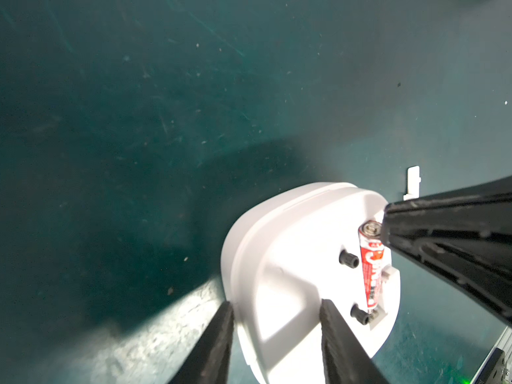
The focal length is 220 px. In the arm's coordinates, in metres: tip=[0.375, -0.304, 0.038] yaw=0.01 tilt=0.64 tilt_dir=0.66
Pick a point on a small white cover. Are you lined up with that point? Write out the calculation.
Small white cover: at (412, 181)
Spot straight below the gripper: (277, 316)
Gap right in the image ~ 0.147 m
Gap up in the image ~ 0.050 m
Image right, in the arm's axes = (cos(yaw), sin(yaw)) = (cos(0.01), sin(0.01)) = (1.000, 0.010)
Image up, in the arm's axes = (-sin(yaw), cos(yaw)) = (-0.010, 1.000)
Move = gap right * image right + gap up * image up = 0.147 * (1.000, 0.010) + 0.050 * (-0.010, 1.000) = (0.146, 0.051) m
Goal = tip + move = (0.375, -0.304) + (0.146, 0.051) = (0.521, -0.253) m
Length of the move = sqrt(0.146**2 + 0.051**2) = 0.155 m
Lined up (within 0.02 m)? 0.155 >= 0.02, so no
